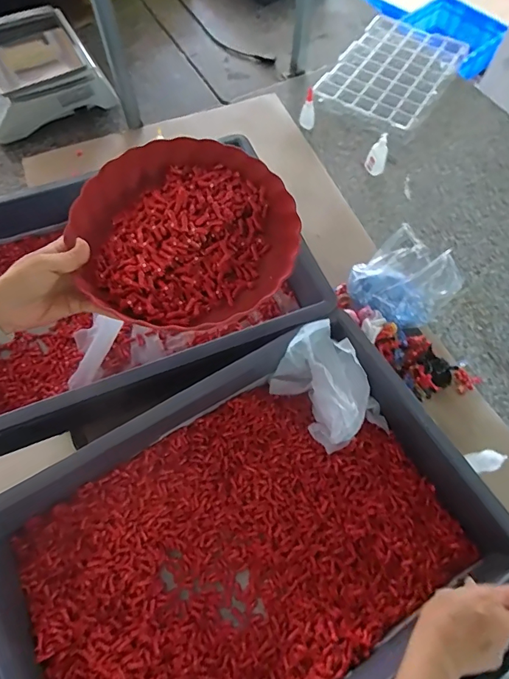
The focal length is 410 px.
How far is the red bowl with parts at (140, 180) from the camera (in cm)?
47.2
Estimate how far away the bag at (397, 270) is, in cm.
74.3
